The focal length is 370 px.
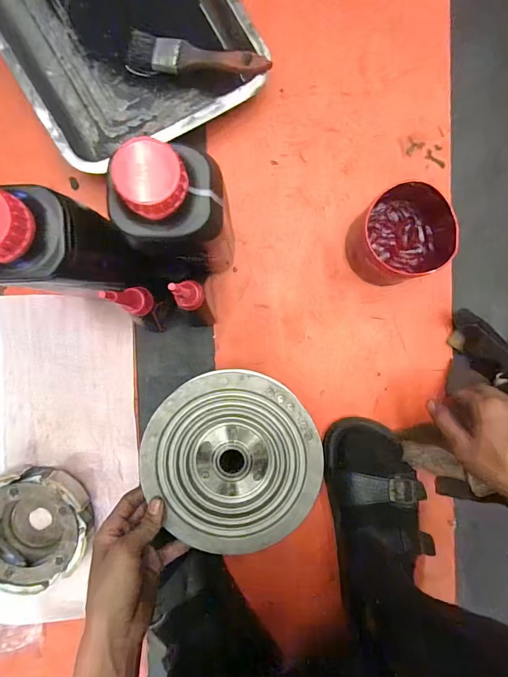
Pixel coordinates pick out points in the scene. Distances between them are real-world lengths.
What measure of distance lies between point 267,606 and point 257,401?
0.876 ft

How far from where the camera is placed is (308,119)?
0.460m

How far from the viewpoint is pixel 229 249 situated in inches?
18.02

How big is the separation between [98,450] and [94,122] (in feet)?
1.321

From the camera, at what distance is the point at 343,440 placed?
1.495ft

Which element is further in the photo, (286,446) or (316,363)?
(316,363)

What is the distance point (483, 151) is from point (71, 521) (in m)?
0.693

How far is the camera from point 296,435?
14.72 inches

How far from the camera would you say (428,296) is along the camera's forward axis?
17.98 inches

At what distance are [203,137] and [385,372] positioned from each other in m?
0.368

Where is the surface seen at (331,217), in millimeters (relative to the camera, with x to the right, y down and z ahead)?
(97, -151, 462)

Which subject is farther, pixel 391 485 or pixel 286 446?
pixel 391 485

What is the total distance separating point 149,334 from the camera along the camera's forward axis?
0.461m

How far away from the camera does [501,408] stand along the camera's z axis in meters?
0.330

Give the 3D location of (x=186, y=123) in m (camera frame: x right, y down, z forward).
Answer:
(-0.075, -0.238, 0.409)

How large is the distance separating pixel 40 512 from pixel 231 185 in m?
0.475

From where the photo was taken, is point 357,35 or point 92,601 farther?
point 357,35

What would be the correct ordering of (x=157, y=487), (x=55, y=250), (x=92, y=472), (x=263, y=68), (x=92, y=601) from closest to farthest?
(x=55, y=250) < (x=92, y=601) < (x=157, y=487) < (x=263, y=68) < (x=92, y=472)

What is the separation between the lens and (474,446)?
1.096 feet

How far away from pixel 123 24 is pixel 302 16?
219mm

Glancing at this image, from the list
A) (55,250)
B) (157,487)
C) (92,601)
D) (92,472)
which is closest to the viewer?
(55,250)

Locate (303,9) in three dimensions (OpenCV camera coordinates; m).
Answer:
(0.060, -0.404, 0.452)

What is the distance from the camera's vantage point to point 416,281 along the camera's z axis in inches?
17.87
